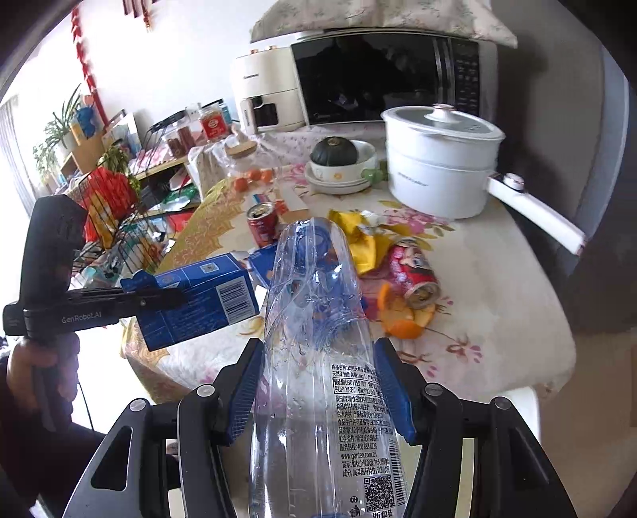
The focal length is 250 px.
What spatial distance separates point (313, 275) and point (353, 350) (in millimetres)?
48

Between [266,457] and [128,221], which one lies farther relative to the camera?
[128,221]

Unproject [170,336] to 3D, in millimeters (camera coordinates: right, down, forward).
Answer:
(-133, 50, 186)

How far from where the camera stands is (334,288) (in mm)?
124

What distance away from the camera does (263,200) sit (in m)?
0.480

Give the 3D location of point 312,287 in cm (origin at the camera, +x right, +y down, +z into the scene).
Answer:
(-0.4, 0.4, 12.4)

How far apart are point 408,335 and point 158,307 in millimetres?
254

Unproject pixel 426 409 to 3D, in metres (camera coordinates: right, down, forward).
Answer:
(0.036, 0.043, 0.069)

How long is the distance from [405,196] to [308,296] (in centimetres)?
38.7

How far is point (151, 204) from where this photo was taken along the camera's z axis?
973 millimetres

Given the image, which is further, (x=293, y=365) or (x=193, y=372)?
(x=193, y=372)

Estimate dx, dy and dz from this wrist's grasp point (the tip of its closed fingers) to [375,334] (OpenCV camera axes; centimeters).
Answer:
(6.8, 3.1, 16.7)

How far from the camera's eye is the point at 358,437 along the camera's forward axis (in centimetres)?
7.2

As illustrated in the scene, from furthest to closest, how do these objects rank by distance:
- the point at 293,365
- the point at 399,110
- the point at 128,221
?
the point at 128,221
the point at 399,110
the point at 293,365

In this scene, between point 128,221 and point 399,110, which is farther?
point 128,221

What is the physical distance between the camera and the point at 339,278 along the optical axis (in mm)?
131

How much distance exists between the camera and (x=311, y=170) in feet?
1.741

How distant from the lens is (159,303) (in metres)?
0.168

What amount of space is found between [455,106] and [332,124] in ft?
1.096

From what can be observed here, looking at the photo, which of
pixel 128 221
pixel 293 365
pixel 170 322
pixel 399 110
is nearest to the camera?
pixel 293 365

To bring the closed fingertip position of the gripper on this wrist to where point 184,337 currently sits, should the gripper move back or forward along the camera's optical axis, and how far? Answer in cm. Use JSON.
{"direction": "forward", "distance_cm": 6.7}

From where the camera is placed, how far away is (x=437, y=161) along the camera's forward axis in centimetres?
32.6

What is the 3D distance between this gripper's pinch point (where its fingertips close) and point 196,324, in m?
0.136

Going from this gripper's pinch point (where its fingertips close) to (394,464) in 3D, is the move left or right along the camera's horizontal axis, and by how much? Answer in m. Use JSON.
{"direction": "right", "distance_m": 0.025}

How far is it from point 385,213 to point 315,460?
451 mm

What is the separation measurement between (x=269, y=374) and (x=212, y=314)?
0.450ft

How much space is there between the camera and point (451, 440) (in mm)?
50
